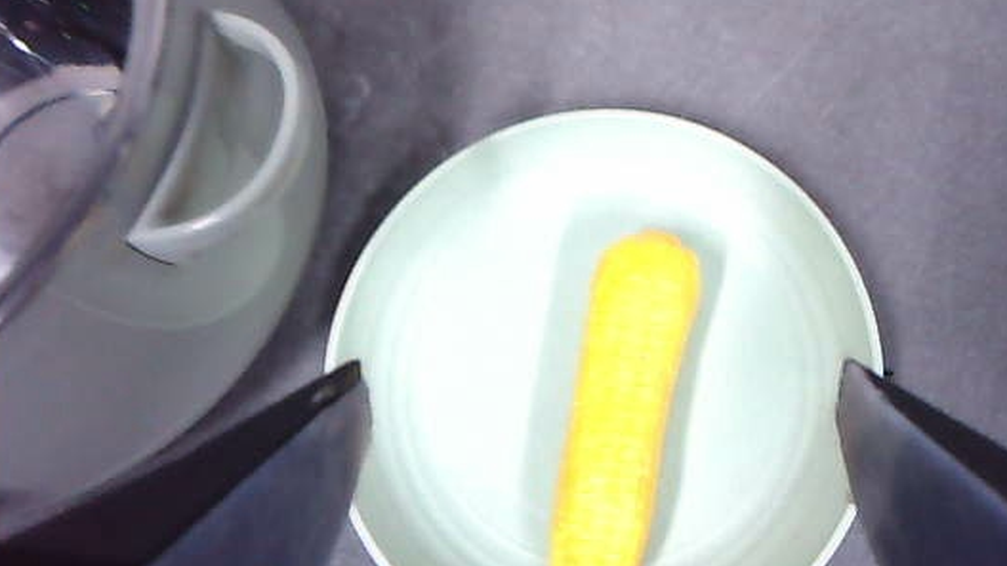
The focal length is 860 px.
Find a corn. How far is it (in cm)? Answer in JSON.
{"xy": [647, 281], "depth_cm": 30.2}
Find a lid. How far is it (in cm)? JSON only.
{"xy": [69, 39], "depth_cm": 36.5}
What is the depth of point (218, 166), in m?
0.26
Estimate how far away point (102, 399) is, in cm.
26.1
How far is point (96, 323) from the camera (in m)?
0.24
